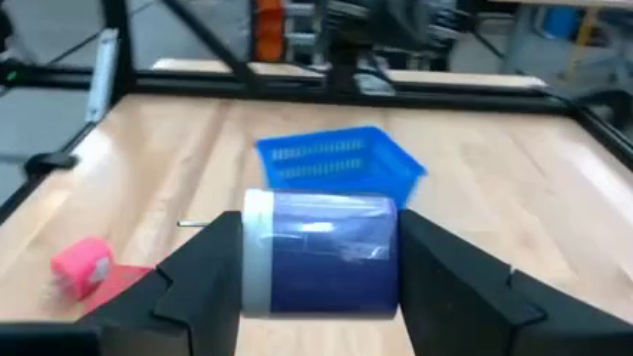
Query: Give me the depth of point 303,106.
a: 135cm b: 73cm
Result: b
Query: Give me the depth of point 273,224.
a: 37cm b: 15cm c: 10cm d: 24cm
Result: c
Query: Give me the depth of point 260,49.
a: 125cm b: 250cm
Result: b
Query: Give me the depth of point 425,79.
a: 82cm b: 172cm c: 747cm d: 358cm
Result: a
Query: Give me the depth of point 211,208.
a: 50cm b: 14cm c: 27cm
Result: a
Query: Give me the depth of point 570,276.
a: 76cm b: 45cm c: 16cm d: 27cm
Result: b
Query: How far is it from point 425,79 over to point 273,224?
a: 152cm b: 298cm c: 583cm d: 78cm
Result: d
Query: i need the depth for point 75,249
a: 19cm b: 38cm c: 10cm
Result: b
